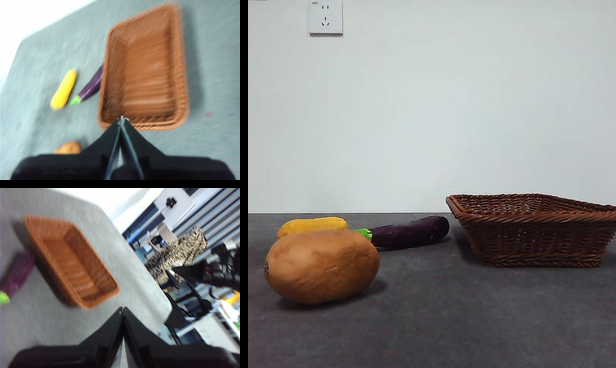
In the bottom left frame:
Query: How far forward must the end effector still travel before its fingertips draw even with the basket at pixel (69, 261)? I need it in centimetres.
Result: roughly 40.1 cm
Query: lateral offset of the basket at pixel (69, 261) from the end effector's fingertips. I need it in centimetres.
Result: left: 16.6 cm
